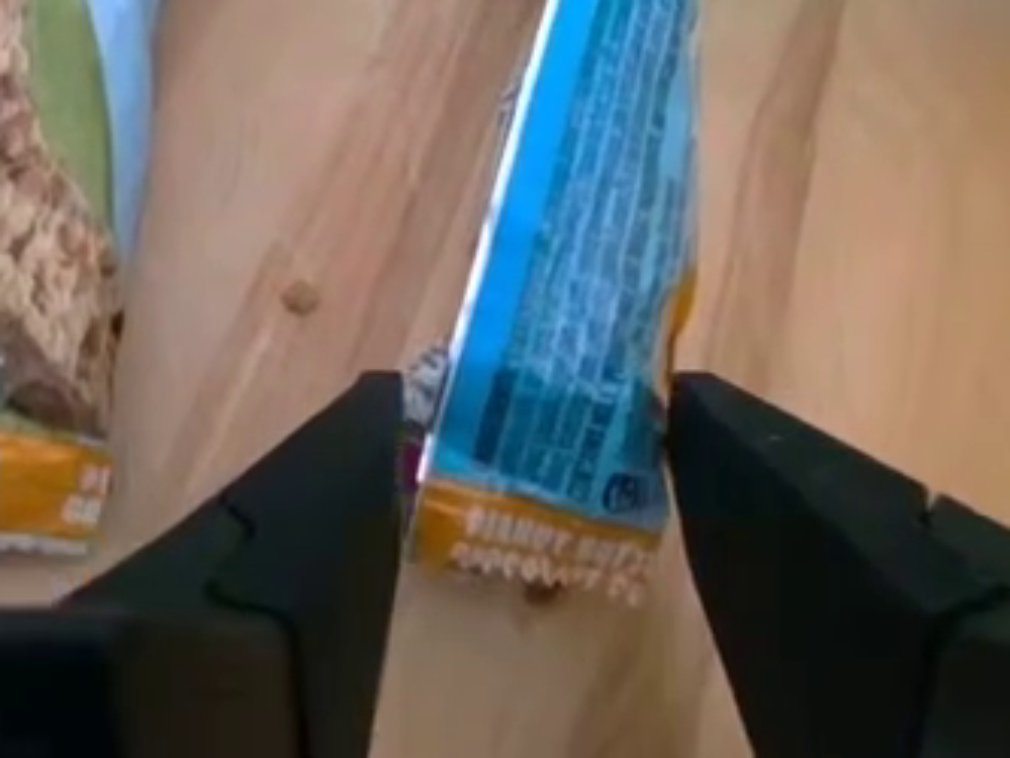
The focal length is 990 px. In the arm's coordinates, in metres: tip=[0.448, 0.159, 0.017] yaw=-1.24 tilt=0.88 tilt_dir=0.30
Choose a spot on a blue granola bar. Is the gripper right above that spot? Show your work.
Blue granola bar: at (577, 283)
Going straight down, the gripper lands at: (540, 408)
Offset right in the image ≈ 0.004 m
Offset up in the image ≈ 0.012 m
Image right, in the arm's axes = (cos(yaw), sin(yaw)) = (cos(-1.24), sin(-1.24)) = (0.325, -0.946)
Image up, in the arm's axes = (-sin(yaw), cos(yaw)) = (0.946, 0.325)
Move = offset right · image right + offset up · image up = 0.004 · (0.325, -0.946) + 0.012 · (0.946, 0.325) = (0.013, 0.000) m
Goal = tip + move = (0.448, 0.159) + (0.013, 0.000) = (0.461, 0.159) m
Length of the move = √(0.013² + 0.000²) = 0.013 m
Lined up (within 0.02 m)? 0.013 < 0.02, so yes
